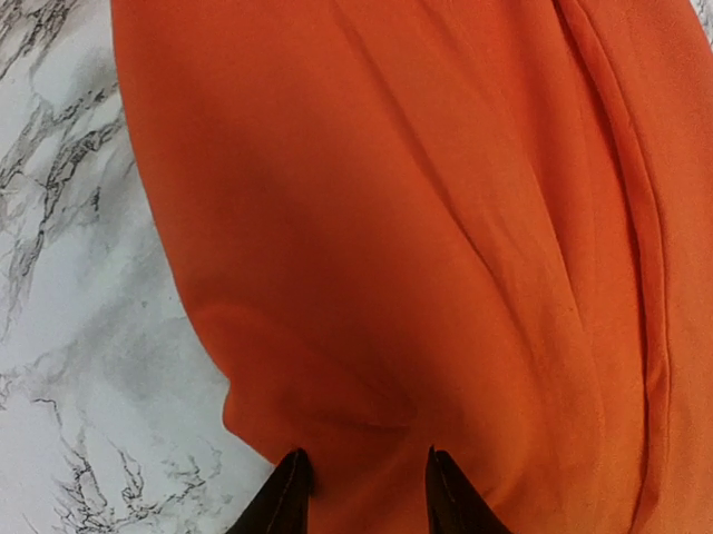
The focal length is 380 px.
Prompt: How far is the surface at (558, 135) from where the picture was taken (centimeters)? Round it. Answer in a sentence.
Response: From where the picture was taken, the surface at (558, 135) is about 10 centimeters away.

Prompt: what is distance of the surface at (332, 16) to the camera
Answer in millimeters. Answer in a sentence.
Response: From the lens, the surface at (332, 16) is about 92 millimeters away.

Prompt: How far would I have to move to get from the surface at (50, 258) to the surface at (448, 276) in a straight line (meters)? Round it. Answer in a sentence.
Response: A straight line from the surface at (50, 258) to the surface at (448, 276) would be 0.13 meters long.

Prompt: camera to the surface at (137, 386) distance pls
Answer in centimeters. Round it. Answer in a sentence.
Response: Looking through the camera, the surface at (137, 386) is about 11 centimeters away.

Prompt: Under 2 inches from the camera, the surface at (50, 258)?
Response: nope

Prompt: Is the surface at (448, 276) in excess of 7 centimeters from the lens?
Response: yep

